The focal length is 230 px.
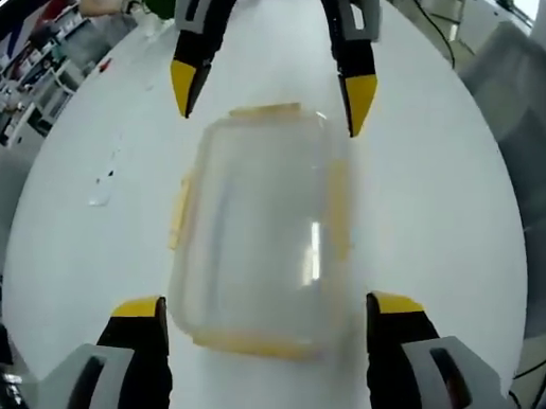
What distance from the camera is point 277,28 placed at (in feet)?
1.248

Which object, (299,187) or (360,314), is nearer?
(360,314)

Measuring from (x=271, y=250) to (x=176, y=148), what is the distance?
0.616ft

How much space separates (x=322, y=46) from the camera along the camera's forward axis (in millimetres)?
322

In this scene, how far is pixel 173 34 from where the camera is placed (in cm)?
50.4

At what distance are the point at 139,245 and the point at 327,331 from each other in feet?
0.719

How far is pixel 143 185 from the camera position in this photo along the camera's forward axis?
262mm

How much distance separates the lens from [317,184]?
0.724ft

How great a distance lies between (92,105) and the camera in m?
0.429

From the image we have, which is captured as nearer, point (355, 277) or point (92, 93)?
point (355, 277)

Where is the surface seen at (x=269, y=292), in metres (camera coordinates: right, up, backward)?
(-0.002, -0.078, -0.187)

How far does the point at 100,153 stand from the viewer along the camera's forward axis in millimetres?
319

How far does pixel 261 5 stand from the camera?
0.477 meters

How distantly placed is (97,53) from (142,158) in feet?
5.591

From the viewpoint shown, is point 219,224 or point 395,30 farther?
point 395,30

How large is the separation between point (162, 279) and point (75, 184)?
11.72 inches

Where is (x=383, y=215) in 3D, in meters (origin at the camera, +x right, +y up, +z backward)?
(0.105, -0.012, -0.196)

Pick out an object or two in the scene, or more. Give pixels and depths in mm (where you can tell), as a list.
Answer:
- clear food container (259, 227)
- white table (430, 214): 186 mm
